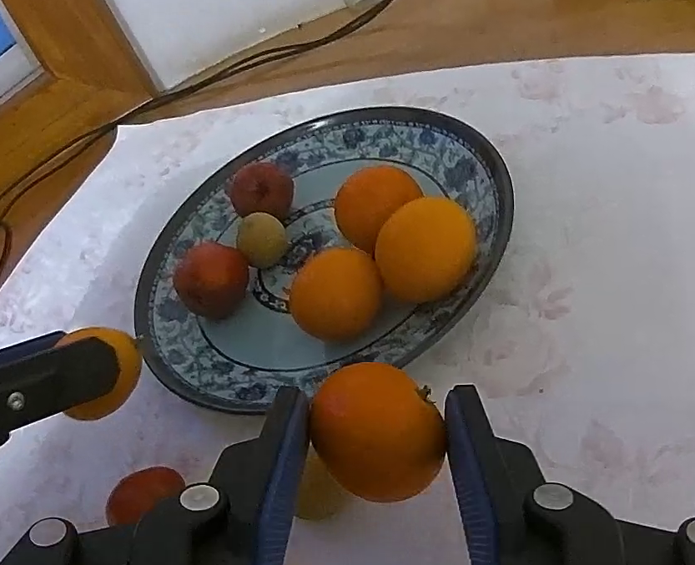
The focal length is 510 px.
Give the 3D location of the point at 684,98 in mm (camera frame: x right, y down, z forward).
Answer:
(174, -95, 213)

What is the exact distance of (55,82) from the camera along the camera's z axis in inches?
17.97

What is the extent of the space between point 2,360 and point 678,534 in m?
0.199

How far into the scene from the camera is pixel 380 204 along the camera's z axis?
0.191 meters

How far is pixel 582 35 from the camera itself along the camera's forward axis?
0.298 m

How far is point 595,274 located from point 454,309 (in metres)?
0.056

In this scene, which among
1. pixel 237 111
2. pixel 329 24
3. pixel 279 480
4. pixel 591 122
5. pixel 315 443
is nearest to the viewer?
pixel 279 480

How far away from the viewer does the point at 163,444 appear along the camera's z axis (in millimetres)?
194

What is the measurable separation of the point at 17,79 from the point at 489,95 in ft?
1.938

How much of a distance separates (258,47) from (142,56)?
0.415 ft

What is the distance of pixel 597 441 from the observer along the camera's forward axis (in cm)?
13.7

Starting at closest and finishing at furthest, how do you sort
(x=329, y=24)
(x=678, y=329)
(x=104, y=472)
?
(x=678, y=329)
(x=104, y=472)
(x=329, y=24)

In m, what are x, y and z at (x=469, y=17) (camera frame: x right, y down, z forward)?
(0.097, -0.215, 0.371)

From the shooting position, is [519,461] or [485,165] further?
[485,165]

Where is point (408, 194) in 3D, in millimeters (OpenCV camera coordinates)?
(23, -33, 191)

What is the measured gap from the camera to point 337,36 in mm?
423

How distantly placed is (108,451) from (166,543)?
15.9 cm

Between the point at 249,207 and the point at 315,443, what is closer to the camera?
the point at 315,443

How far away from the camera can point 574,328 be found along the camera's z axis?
0.538 feet

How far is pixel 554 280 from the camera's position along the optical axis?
17.9 cm

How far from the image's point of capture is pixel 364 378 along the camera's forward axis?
118mm

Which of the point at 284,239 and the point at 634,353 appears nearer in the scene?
the point at 634,353

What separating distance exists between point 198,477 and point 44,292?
0.212 m
